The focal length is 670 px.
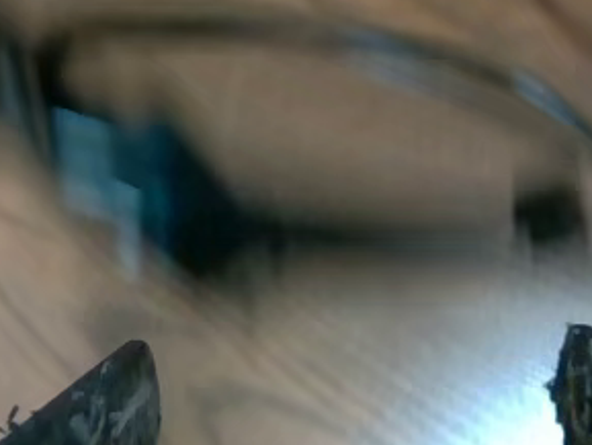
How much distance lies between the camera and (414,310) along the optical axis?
0.288 meters

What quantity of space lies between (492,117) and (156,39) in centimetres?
21.5

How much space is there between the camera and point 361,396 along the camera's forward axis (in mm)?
305

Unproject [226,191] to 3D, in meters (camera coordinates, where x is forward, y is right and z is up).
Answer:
(0.355, -0.036, 0.017)

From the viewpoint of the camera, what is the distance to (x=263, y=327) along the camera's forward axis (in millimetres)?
340

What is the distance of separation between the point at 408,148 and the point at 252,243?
0.100 meters

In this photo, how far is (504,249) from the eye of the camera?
26.2cm

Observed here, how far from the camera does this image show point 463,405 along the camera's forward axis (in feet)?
0.900

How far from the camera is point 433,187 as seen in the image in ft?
0.922

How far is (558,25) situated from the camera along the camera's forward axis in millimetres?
247

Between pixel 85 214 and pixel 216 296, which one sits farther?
pixel 85 214

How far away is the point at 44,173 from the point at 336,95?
240 mm

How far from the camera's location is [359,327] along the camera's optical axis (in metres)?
0.305

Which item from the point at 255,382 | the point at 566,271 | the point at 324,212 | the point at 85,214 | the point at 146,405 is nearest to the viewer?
the point at 146,405

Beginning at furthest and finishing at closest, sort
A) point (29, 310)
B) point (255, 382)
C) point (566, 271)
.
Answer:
point (29, 310)
point (255, 382)
point (566, 271)

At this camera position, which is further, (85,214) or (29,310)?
(29,310)

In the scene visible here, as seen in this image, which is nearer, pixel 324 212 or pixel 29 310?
pixel 324 212

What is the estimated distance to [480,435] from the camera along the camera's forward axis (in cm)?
27.0

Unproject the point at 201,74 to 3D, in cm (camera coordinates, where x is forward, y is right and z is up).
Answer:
(36.7, -5.2, 8.2)

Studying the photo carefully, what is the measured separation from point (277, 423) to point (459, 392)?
0.100 meters

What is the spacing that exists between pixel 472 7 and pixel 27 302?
353 millimetres

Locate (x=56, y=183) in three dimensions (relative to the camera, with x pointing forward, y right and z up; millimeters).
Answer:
(449, -157, 27)

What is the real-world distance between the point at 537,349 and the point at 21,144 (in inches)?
14.76
